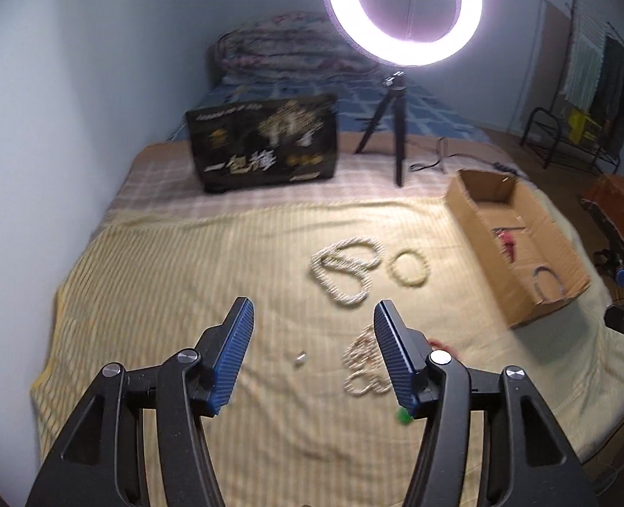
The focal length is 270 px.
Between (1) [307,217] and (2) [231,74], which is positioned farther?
(2) [231,74]

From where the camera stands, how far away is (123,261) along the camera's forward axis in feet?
1.038

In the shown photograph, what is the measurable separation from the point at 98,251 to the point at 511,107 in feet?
8.474

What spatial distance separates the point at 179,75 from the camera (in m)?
0.635

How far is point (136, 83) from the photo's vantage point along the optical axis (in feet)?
1.393

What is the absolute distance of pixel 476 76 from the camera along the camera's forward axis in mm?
1366

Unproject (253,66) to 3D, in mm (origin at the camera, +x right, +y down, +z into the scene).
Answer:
(-243, -769, 900)

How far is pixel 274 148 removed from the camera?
40.0 cm

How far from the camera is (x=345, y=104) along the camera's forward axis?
2.605 ft

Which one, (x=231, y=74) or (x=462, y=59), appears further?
(x=462, y=59)

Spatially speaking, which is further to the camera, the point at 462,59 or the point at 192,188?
the point at 462,59

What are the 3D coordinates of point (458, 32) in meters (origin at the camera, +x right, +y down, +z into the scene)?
(0.246, -0.360, 0.280)

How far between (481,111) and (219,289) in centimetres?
224.0

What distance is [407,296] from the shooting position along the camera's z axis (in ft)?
1.004

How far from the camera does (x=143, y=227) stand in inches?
14.15

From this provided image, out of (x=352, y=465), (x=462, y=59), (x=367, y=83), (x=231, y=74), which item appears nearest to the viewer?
(x=352, y=465)

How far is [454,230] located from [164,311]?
419 mm

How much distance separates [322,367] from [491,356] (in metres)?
0.200

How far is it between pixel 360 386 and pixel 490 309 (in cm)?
19.8

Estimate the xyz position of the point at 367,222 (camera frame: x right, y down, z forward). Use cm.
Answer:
(8.1, -4.5, 38.6)

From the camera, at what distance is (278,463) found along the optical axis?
0.619 ft

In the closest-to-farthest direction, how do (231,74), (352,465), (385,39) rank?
(352,465), (385,39), (231,74)

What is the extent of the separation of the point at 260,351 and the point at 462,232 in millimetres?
338
